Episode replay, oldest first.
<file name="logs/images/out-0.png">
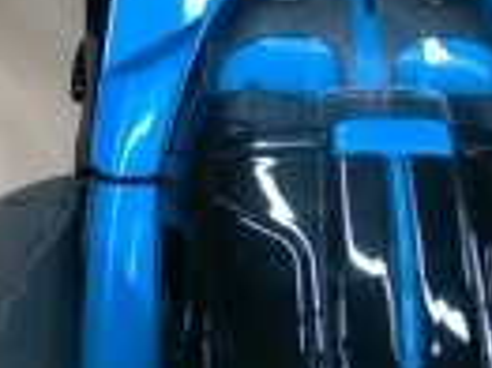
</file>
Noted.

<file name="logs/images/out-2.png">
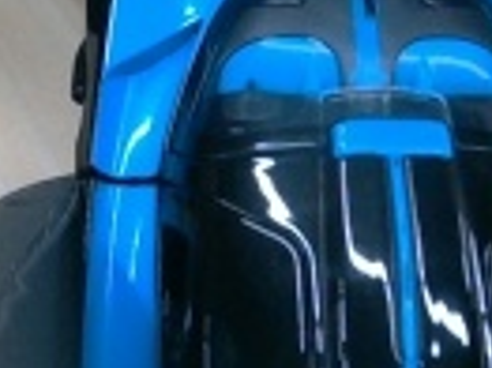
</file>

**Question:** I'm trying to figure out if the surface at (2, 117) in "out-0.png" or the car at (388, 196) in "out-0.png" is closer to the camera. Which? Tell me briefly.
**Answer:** The car at (388, 196) in "out-0.png" is nearer the lens.

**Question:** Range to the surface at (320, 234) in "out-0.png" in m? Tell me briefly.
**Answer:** Around 0.08 m.

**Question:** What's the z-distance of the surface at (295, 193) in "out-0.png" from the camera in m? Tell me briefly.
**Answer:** Looks like 0.08 m.

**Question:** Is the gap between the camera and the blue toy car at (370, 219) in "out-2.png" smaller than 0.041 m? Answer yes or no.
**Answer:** No

